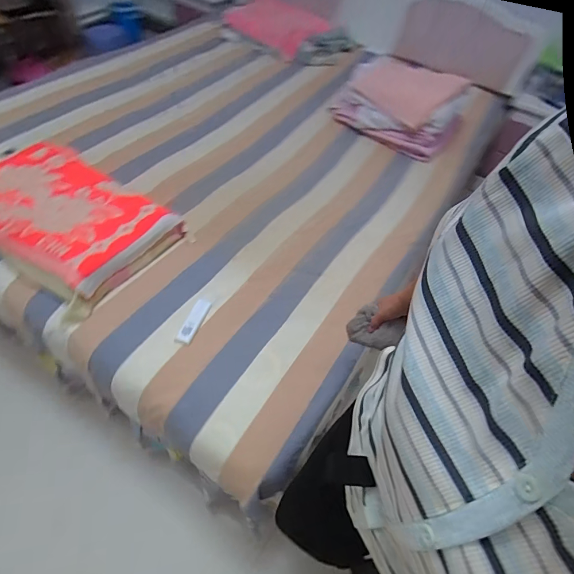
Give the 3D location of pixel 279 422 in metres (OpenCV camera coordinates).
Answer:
(-0.017, 0.327, 0.899)

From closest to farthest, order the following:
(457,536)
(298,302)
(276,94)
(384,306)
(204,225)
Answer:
1. (457,536)
2. (384,306)
3. (298,302)
4. (204,225)
5. (276,94)

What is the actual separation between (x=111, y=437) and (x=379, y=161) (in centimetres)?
144.0

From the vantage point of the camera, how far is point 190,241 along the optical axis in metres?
1.152

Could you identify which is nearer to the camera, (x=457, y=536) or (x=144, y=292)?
(x=457, y=536)

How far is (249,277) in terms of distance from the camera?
1.055 meters

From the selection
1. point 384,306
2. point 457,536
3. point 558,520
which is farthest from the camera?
point 384,306

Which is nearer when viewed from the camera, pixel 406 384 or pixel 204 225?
pixel 406 384

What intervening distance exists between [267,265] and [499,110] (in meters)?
1.459

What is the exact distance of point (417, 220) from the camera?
1287mm

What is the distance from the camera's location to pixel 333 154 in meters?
1.442

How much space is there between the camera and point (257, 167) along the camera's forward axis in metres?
1.376

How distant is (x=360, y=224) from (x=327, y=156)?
37.1 centimetres

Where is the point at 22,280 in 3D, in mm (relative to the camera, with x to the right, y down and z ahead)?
(-701, -16, 984)

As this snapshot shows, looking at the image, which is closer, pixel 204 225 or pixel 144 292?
pixel 144 292

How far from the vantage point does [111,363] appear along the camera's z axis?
3.115ft

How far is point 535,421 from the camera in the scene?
0.630 ft

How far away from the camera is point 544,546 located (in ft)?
0.611

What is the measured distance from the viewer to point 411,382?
0.787ft

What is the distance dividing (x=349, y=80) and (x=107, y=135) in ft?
3.512

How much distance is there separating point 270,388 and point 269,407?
0.045 metres

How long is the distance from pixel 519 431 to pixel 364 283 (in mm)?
934

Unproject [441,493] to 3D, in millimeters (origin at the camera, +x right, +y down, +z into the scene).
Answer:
(92, 124, 222)
